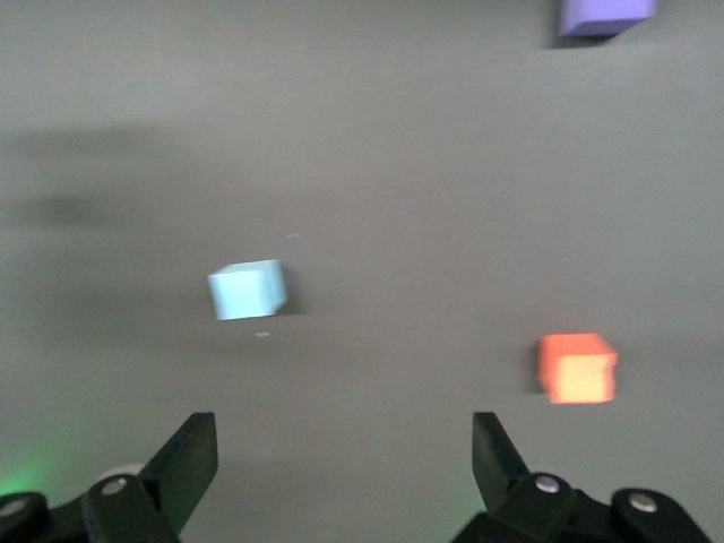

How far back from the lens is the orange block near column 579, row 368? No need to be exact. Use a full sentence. The distance between the lens and the orange block near column 579, row 368 is 51 cm.
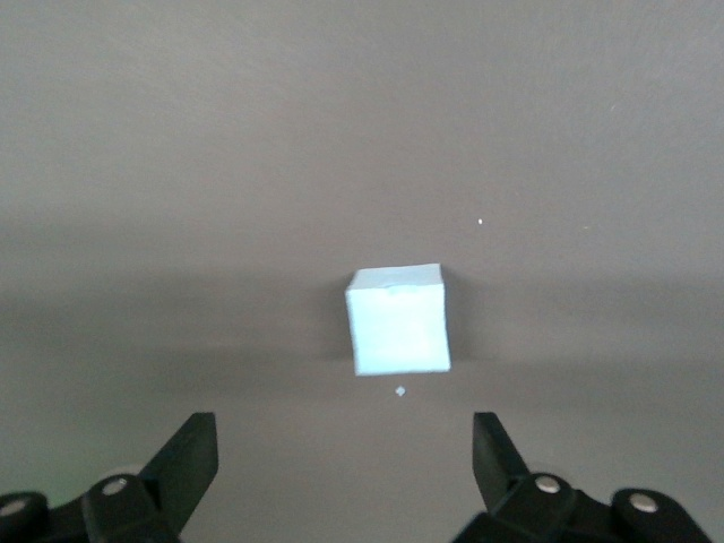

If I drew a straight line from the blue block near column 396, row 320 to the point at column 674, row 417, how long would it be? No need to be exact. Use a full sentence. The distance separating the blue block near column 396, row 320 and the point at column 674, row 417 is roughly 25 cm.
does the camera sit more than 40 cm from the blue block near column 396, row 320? No.
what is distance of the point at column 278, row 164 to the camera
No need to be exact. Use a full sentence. The distance between the lens and the point at column 278, row 164 is 32 cm.
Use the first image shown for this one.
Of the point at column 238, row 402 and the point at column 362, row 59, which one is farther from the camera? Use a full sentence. Ranking the point at column 362, row 59 and the point at column 238, row 402 by depth, the farther comes out as the point at column 238, row 402.
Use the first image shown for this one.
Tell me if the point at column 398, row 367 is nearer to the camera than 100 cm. Yes.
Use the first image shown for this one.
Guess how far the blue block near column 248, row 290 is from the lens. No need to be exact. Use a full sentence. The blue block near column 248, row 290 is at a depth of 53 cm.
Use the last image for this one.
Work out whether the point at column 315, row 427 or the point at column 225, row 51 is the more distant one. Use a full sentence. Between the point at column 315, row 427 and the point at column 225, row 51, the more distant from the lens is the point at column 315, row 427.
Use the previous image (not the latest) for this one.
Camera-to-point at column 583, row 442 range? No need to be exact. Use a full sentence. The depth of the point at column 583, row 442 is 60 cm.
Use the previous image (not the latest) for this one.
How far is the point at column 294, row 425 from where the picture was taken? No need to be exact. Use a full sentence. Seen from the camera, the point at column 294, row 425 lies at a depth of 64 cm.
